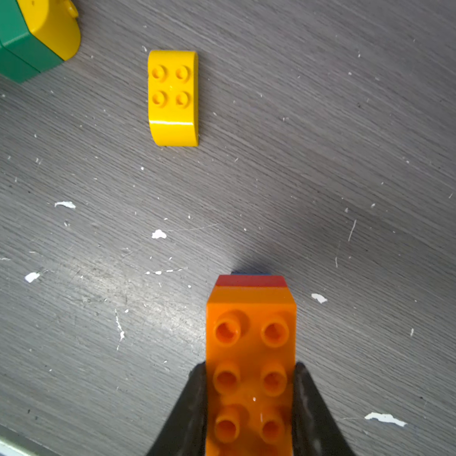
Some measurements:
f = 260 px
For pointing at the orange lego brick at pixel [251, 306], the required shift in the wrist image is up.
The side offset from the fingertips to the orange lego brick at pixel [251, 306] works out to 1 millimeter left.
For a straight-on approach to the yellow brick at pixel [173, 65], shift the end effector 56 millimeters left and 104 millimeters up.
The along-axis distance from the fingertips to the yellow brick at pixel [173, 65] works out to 139 millimeters.
